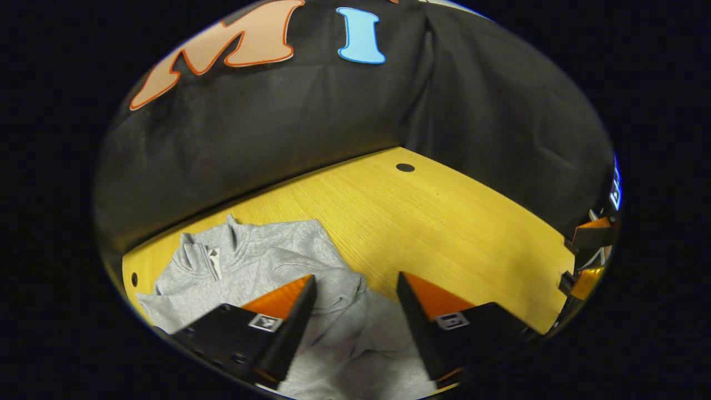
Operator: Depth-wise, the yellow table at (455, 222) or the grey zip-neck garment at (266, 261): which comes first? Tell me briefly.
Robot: The grey zip-neck garment is closer to the camera.
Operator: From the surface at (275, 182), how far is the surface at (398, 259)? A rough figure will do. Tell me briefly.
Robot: Close to 30 cm.
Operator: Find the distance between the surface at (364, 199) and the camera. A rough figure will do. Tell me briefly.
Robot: 31 cm from the camera.
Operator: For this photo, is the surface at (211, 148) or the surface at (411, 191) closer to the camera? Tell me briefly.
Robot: The surface at (211, 148) is the nearer one.
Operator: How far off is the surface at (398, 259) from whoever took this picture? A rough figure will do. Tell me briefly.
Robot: About 21 cm.
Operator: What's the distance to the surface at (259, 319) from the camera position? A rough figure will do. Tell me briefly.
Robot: Maybe 6 cm.
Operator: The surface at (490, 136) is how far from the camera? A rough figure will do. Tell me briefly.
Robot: About 37 cm from the camera.
